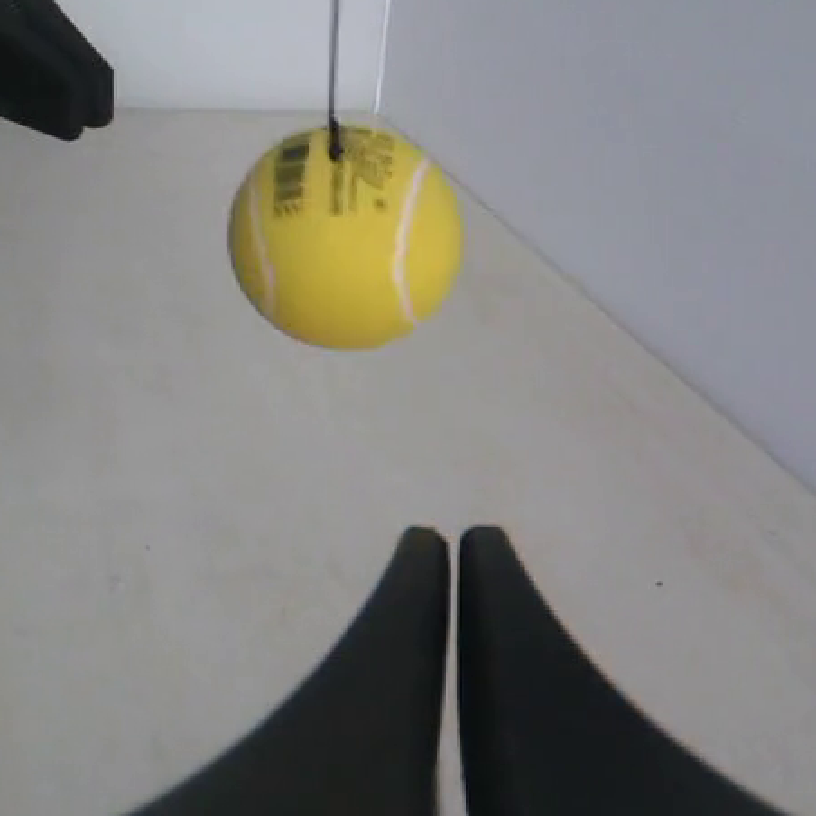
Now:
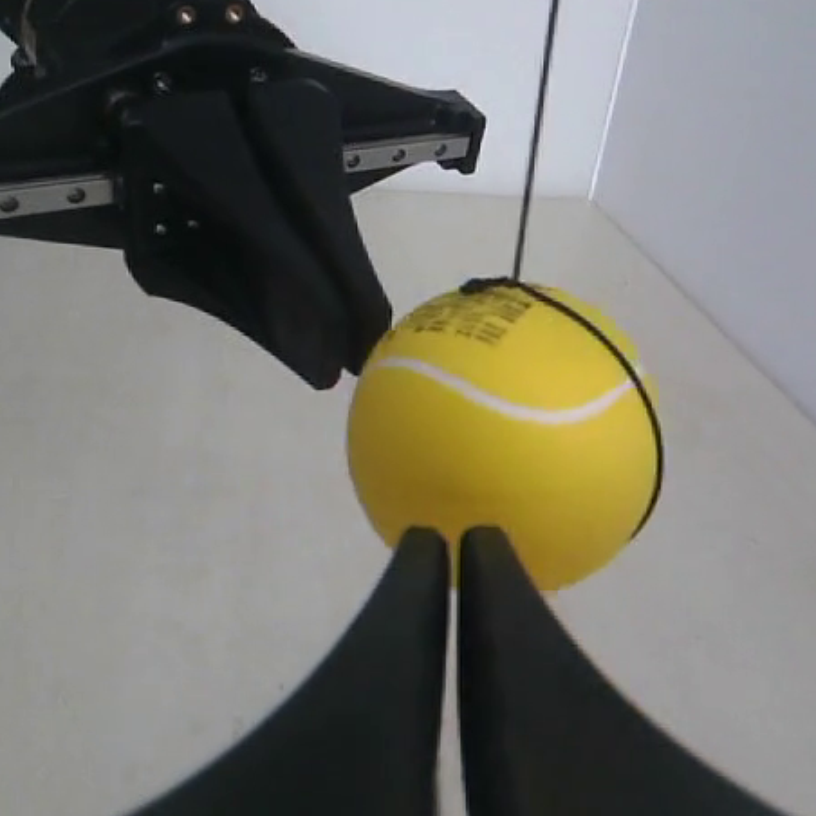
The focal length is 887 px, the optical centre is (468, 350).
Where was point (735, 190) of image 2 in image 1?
[503, 97]
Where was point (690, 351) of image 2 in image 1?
[476, 244]
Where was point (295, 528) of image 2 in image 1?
[132, 422]
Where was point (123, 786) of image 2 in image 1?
[12, 639]
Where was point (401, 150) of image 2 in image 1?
moved
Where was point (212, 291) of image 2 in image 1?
moved
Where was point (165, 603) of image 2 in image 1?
[19, 496]
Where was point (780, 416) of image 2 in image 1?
[554, 292]
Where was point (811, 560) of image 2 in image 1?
[581, 400]
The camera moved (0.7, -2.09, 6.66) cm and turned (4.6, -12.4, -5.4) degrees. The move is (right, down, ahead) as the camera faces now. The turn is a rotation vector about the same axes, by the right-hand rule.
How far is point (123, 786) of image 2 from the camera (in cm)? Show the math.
Same point in image 1: (12, 639)
Lens distortion: small
Corrected for the turn = (12, 639) rotated by (-4.6, 12.4, 5.4) degrees = (199, 658)
Shift in y = 658 − 786 = -128 px
Pixels from centre = 658 − 350 = 308 px
Depth = (focal length × move down − pixels from centre × move ahead) / shift = (887 × (-2.09) − 308 × 6.66) / (-128) = (-1853.83 − 2051.28) / (-128) = -3905.11 / (-128) = 30.5 cm
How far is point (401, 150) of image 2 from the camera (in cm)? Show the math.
Same point in image 1: it moved, so can't triangulate
Estimated depth ≈ 26.0 cm
